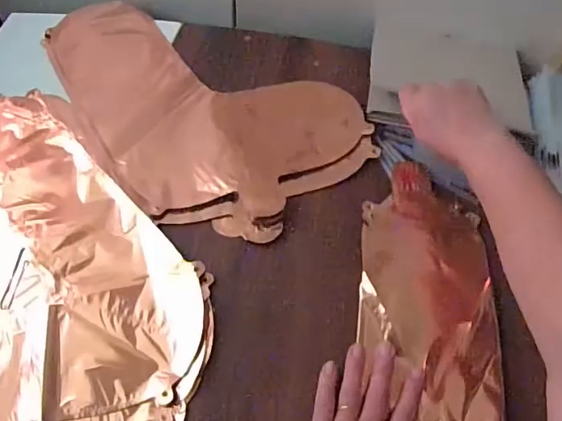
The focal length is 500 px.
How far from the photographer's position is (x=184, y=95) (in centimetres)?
53.2

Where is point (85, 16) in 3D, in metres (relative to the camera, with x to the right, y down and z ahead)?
(-0.269, -0.252, 0.592)

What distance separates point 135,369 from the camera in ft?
1.275

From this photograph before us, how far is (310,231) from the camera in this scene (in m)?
0.459

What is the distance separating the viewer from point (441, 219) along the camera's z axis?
1.533ft

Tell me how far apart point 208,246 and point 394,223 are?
176 millimetres

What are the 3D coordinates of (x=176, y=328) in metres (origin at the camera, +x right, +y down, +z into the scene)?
(-0.089, 0.098, 0.403)

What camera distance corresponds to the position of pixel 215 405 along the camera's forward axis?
1.239 feet

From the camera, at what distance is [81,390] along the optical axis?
373 millimetres

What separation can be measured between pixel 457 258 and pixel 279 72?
0.944 feet

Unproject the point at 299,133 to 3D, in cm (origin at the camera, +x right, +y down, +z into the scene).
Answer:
(1.8, -7.9, 50.7)

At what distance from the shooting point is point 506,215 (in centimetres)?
34.3

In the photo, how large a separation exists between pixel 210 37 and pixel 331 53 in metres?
0.153

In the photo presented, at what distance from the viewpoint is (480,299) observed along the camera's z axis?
1.406ft

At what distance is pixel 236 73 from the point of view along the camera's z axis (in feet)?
1.821
